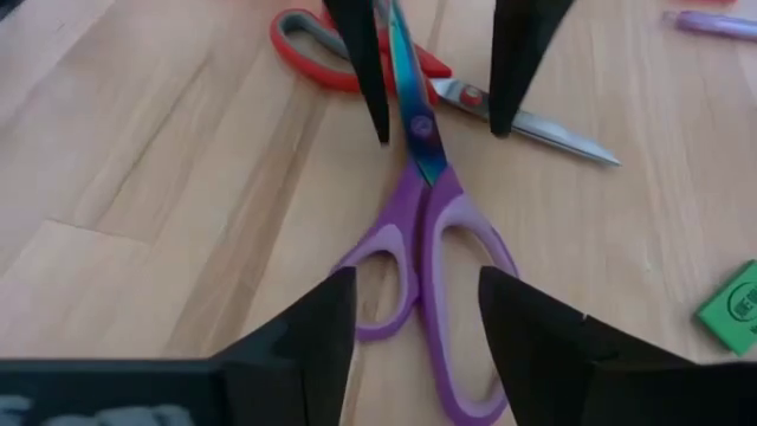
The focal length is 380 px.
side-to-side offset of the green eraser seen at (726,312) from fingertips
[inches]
Something like 5.1 in right.

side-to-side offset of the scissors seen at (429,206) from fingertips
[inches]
Something like 0.4 in right.

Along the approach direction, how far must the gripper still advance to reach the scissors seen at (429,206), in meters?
Approximately 0.054 m.

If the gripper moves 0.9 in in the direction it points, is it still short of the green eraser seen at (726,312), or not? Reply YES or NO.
YES

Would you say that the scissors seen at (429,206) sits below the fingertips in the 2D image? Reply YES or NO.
NO.

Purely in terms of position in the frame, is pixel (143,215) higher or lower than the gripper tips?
Pixel (143,215) is higher in the frame.

